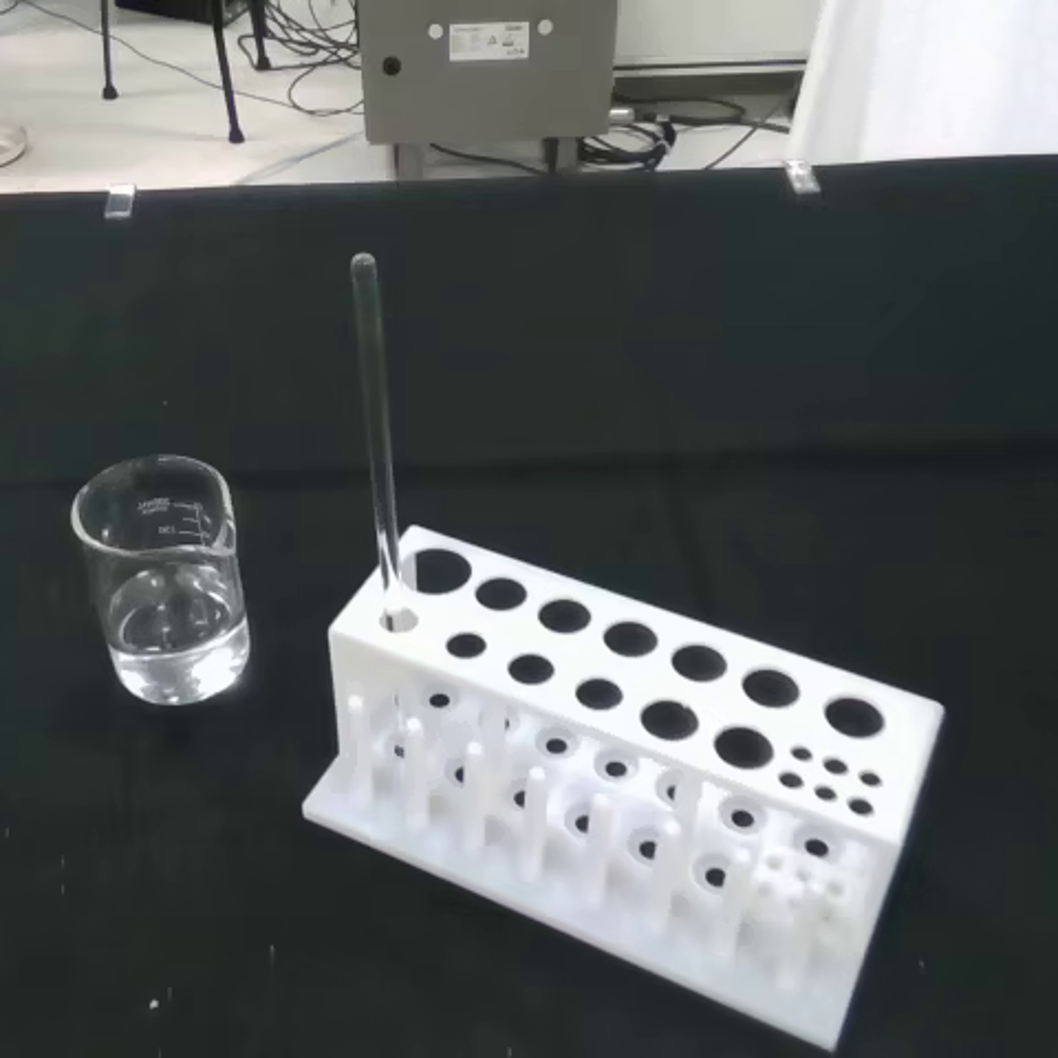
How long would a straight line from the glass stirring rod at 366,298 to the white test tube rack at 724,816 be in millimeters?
232
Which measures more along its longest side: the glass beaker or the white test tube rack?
white test tube rack
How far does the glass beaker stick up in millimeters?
99
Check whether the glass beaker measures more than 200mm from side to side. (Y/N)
N
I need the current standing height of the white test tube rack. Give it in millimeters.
89
